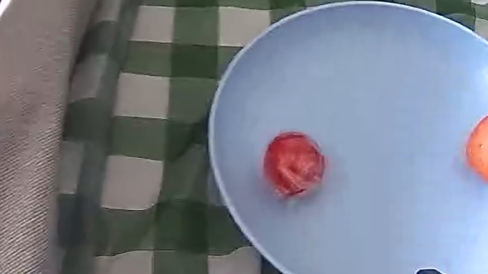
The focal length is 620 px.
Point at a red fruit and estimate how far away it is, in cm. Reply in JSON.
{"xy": [294, 161], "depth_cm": 30.0}
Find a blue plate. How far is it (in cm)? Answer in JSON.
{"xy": [391, 86], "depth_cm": 35.2}
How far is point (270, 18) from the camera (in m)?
0.39
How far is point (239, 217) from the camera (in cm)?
28.1
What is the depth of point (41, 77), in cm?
24.2
